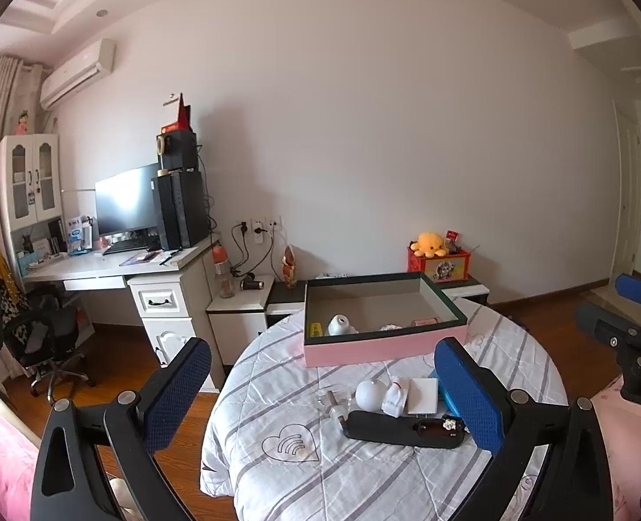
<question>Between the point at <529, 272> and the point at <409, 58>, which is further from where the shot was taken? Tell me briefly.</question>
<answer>The point at <529, 272>, I'd say.</answer>
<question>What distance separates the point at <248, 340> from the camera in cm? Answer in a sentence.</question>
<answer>The point at <248, 340> sits about 126 centimeters away.</answer>
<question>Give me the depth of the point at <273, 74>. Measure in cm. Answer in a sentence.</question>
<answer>I'd say 123 centimeters.</answer>
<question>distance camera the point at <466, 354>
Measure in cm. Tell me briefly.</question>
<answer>Somewhere near 9 centimeters.</answer>
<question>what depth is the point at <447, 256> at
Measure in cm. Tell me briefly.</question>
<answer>Maybe 133 centimeters.</answer>
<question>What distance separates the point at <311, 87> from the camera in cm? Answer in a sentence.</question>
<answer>I'd estimate 126 centimeters.</answer>
